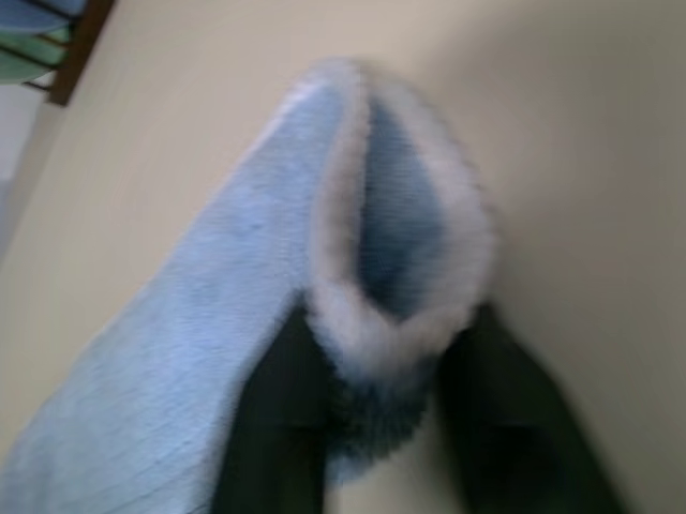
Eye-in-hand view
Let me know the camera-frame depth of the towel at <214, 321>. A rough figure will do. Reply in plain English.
In camera coordinates, the towel at <214, 321> has a depth of 5 inches.
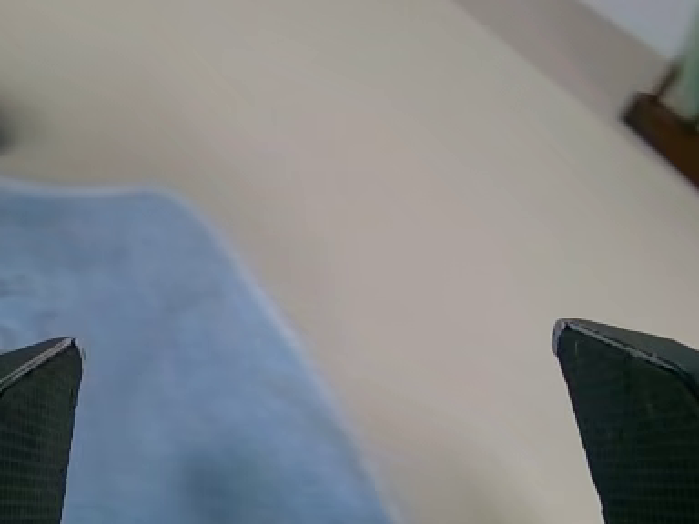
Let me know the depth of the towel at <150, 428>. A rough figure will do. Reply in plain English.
In camera coordinates, the towel at <150, 428> has a depth of 8 inches.
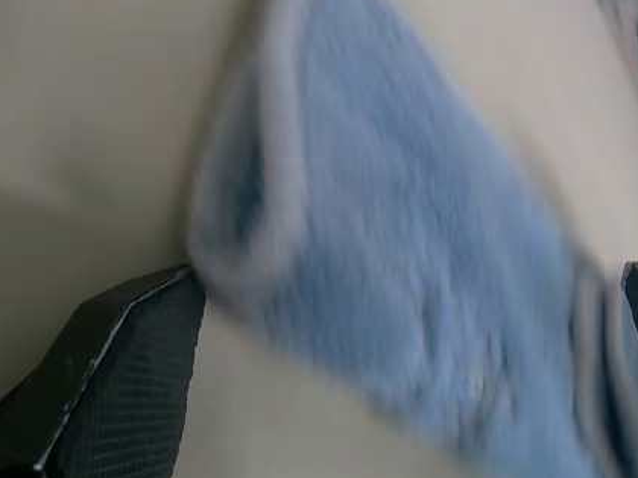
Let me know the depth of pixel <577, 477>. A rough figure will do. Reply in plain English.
In camera coordinates, pixel <577, 477> has a depth of 8 inches.
